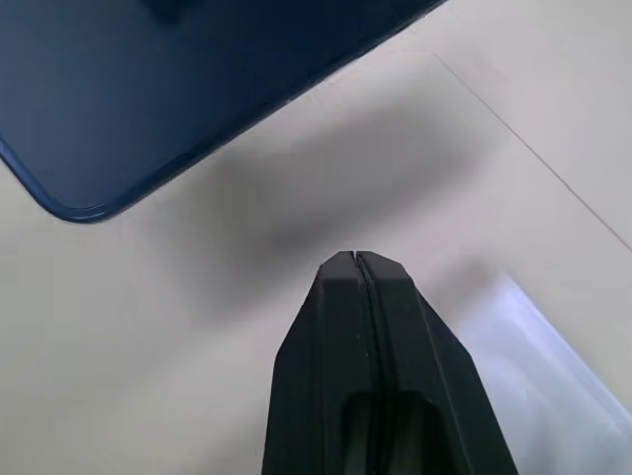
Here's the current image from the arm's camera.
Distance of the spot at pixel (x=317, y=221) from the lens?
about 0.195 metres
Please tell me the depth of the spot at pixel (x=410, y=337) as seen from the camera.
about 0.065 metres
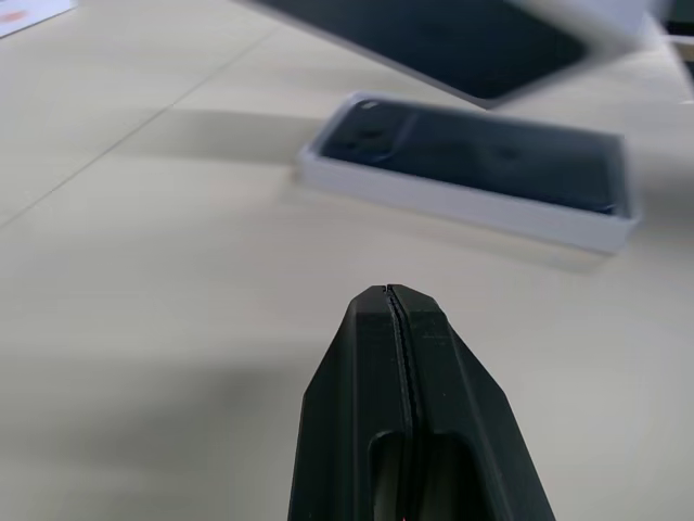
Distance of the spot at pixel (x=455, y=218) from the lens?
about 0.210 metres
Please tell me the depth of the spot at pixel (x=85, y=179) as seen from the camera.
about 0.226 metres
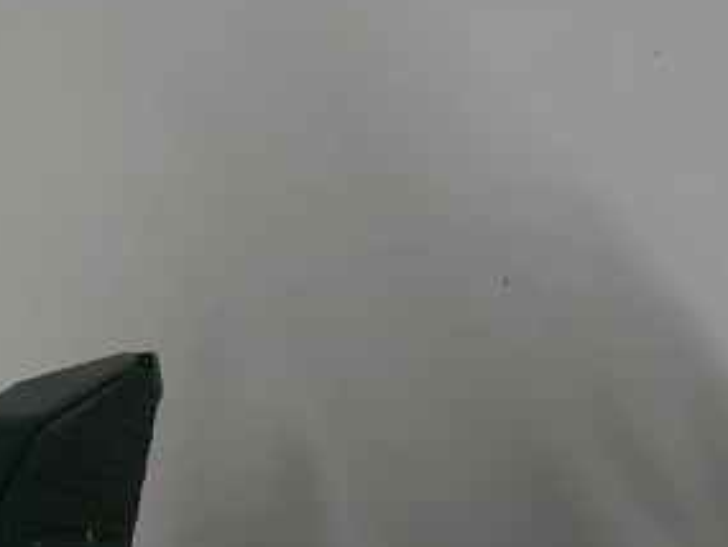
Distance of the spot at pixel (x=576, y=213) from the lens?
about 0.172 metres
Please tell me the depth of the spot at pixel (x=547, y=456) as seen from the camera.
about 0.145 metres
